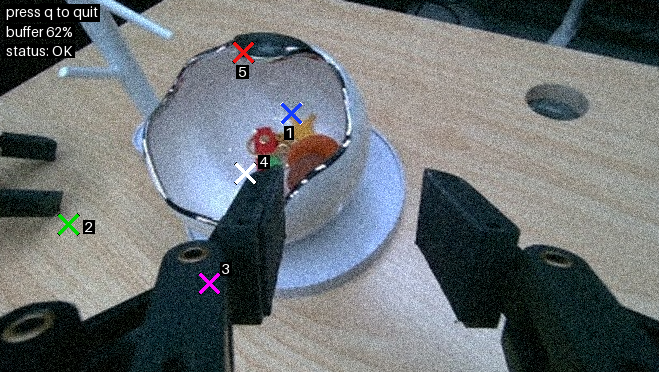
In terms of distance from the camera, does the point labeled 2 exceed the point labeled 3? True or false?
true

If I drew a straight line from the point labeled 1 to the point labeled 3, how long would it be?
approximately 8.9 inches

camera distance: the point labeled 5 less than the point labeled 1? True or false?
true

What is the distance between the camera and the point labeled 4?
approximately 10.7 inches

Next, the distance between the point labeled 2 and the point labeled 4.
approximately 6.3 inches

